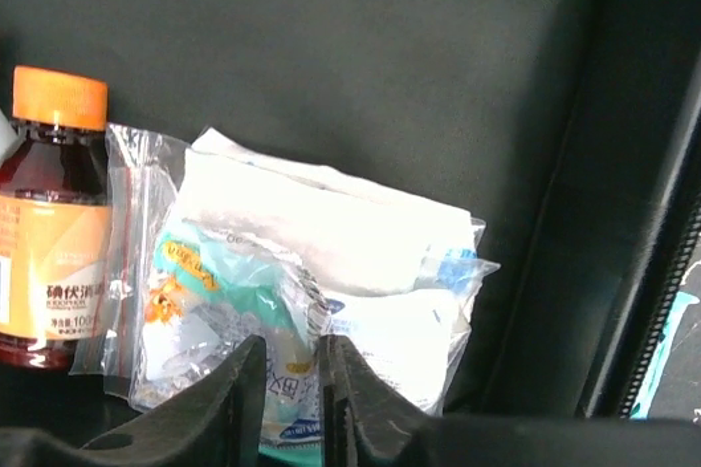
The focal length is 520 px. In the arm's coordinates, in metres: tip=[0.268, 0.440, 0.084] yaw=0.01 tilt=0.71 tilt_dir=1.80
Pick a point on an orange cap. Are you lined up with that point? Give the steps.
Orange cap: pixel (49, 97)
Where the gripper would land, going straight down: (292, 343)
Error right in the image ~ -0.081 m
Error up in the image ~ 0.071 m
Image right, in the arm's axes = (cos(yaw), sin(yaw)) = (cos(0.01), sin(0.01)) = (1.000, 0.010)
Image up, in the arm's axes = (-sin(yaw), cos(yaw)) = (-0.010, 1.000)
Move = error right * image right + error up * image up = -0.081 * (1.000, 0.010) + 0.071 * (-0.010, 1.000) = (-0.082, 0.070) m
Target = tip + move = (0.268, 0.440) + (-0.082, 0.070) = (0.186, 0.510) m
Length of the move = sqrt((-0.082)**2 + 0.070**2) = 0.108 m
Lined up (within 0.02 m)? 0.108 >= 0.02, so no
